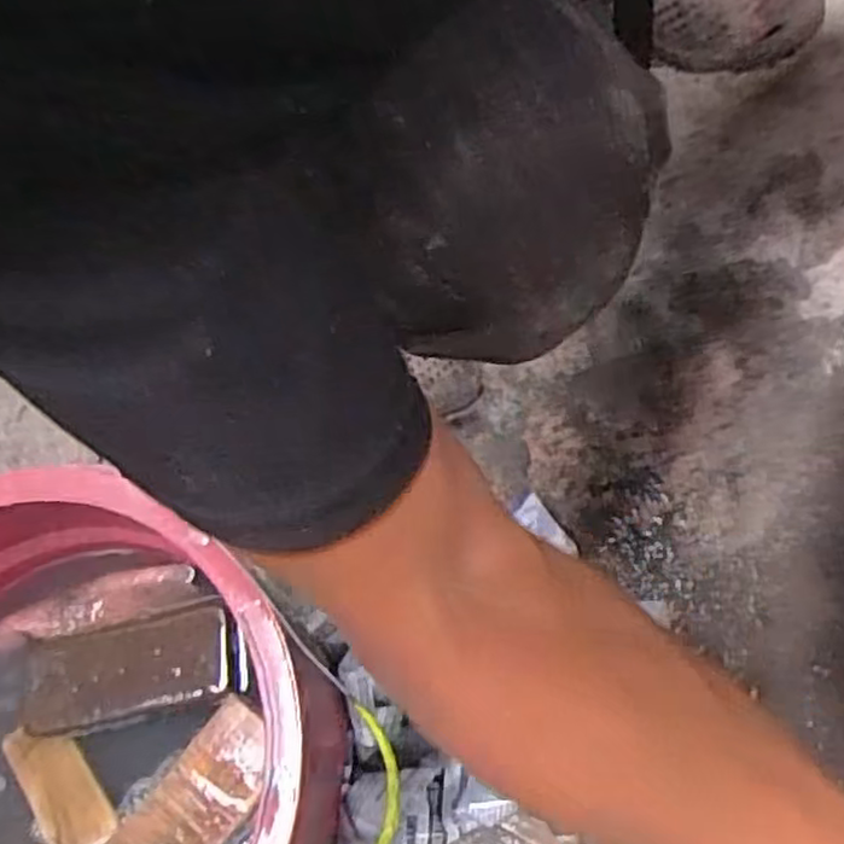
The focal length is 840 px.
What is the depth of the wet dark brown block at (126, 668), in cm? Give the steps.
Edges: (22, 695), (229, 648)
Real size ≈ 11.7 cm
Apparent size = √((229 − 22)² + (695 − 648)²) = 212 px
Depth = focal length × real size / apparent size = 840 × 11.7 / 212 = 46.4 cm
